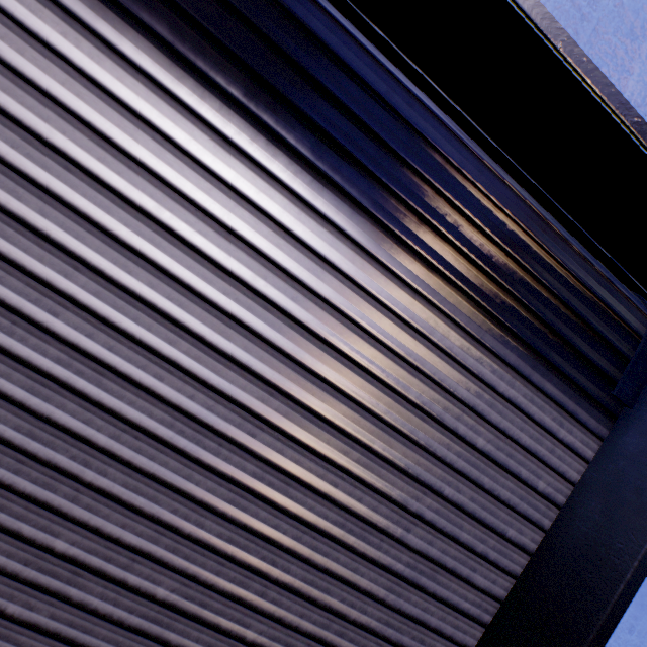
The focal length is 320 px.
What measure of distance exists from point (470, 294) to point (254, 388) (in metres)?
1.03

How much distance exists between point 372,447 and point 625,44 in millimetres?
1773

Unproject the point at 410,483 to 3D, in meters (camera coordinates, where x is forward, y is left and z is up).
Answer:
(1.46, -0.40, -0.73)

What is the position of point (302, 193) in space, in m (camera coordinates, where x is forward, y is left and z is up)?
(1.30, 0.08, 0.52)

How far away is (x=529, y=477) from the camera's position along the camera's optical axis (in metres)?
1.58

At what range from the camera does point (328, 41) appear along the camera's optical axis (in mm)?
1285

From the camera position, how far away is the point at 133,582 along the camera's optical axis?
1265 millimetres

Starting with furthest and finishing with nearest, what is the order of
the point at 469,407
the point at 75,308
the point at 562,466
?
the point at 562,466, the point at 469,407, the point at 75,308

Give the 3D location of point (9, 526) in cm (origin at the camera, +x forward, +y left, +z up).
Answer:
(117, 114, -73)

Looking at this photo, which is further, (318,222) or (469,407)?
(469,407)

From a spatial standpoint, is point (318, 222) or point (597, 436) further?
point (597, 436)

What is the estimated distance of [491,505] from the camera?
5.09 ft

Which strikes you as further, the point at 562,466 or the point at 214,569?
the point at 562,466

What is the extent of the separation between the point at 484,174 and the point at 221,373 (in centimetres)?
143

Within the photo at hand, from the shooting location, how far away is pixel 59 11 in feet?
3.63

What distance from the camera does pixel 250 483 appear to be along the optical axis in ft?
4.35

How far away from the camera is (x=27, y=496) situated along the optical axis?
1178 millimetres

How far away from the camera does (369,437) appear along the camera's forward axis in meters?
1.41

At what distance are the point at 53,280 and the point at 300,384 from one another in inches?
38.5

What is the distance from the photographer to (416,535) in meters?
1.48

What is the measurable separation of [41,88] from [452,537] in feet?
7.98

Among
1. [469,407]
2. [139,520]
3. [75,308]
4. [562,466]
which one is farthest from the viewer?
[562,466]

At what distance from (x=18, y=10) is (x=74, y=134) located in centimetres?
42
